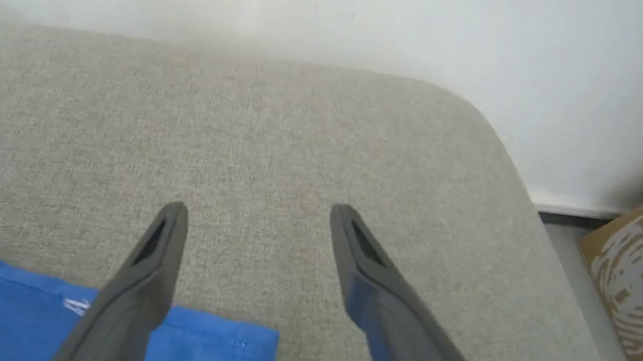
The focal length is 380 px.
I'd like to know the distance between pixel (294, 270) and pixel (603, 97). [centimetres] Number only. 53.6
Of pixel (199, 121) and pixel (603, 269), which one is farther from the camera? pixel (603, 269)
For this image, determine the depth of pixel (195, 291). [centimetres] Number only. 18.1
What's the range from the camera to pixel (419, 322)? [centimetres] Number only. 7.4
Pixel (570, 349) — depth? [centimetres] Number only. 24.8
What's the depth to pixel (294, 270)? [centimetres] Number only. 20.6
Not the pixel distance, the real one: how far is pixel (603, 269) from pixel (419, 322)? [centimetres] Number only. 79.2
